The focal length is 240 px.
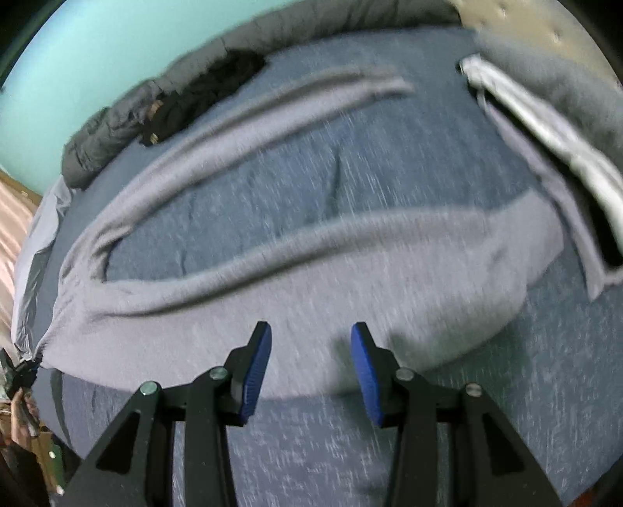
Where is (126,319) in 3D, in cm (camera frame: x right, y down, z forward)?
(-26.2, 7.5, 26.2)

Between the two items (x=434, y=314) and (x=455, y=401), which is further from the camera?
(x=434, y=314)

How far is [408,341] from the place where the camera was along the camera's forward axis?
0.169 m

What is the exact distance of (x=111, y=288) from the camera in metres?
0.281

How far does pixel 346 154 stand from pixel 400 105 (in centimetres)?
14.1

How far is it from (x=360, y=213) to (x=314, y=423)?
7.66 inches

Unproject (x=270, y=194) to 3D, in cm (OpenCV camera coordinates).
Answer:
(-4.9, -8.7, 27.9)

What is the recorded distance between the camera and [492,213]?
18.1 cm

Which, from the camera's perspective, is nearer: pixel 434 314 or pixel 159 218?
pixel 434 314

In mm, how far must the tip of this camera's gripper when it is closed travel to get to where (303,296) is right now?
84

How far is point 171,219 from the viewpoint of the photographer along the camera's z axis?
0.325 metres

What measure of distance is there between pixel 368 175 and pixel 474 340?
197 mm

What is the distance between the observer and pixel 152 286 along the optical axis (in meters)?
0.259

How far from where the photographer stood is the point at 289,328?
8.03 inches

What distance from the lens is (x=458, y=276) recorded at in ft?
0.566

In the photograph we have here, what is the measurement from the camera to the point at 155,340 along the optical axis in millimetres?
237

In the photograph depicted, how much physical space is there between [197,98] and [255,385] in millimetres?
693

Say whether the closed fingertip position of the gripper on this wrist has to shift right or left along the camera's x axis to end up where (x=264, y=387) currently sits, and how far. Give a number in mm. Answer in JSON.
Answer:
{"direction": "left", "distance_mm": 42}

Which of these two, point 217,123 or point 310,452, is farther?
point 217,123

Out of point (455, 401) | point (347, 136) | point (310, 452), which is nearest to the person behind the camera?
point (455, 401)

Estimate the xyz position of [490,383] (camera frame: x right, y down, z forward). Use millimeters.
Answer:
(139, 91, 131)

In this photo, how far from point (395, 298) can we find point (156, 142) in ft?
2.303

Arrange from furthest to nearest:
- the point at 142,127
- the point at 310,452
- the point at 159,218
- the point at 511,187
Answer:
the point at 142,127, the point at 159,218, the point at 511,187, the point at 310,452

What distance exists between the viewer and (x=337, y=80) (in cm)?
31.5

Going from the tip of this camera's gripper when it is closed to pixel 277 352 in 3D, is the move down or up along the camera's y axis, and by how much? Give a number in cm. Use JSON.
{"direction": "down", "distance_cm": 3.8}

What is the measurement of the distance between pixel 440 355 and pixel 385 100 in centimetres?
36.0

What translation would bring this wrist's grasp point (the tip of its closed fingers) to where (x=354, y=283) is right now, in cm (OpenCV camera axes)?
(3.6, -2.2, 7.4)
